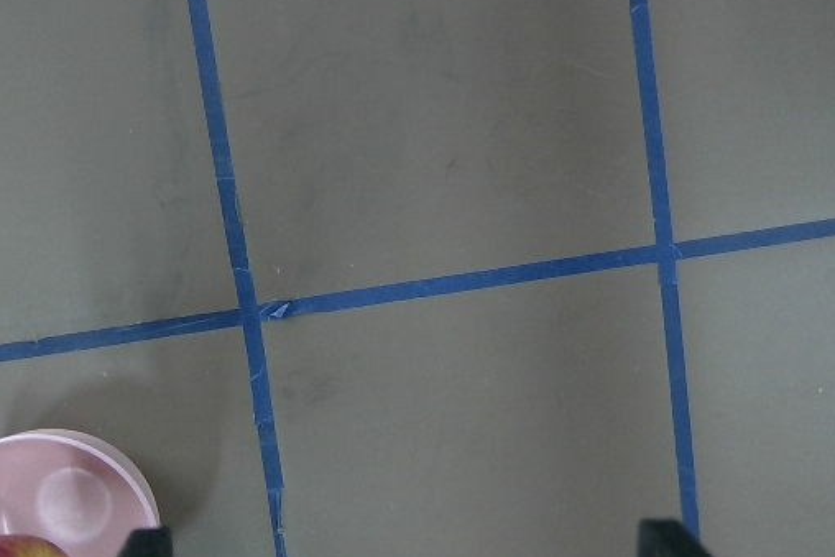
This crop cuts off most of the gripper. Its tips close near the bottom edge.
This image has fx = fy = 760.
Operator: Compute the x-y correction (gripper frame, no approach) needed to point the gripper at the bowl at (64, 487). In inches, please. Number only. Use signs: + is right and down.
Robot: (-6.8, 3.7)
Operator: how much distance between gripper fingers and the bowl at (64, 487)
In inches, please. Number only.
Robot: 12.9
